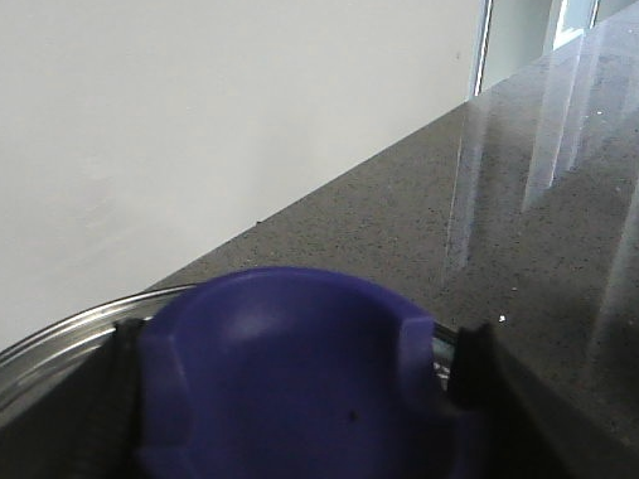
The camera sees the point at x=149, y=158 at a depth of 0.409 metres.
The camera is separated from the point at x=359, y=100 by 0.567 metres.
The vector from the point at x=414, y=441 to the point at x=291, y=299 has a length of 0.037 metres.
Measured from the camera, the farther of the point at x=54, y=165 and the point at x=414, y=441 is the point at x=54, y=165.
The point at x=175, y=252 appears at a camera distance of 0.463 metres.
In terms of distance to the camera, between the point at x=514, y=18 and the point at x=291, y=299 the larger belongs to the point at x=514, y=18.
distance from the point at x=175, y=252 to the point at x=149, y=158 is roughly 0.083 metres
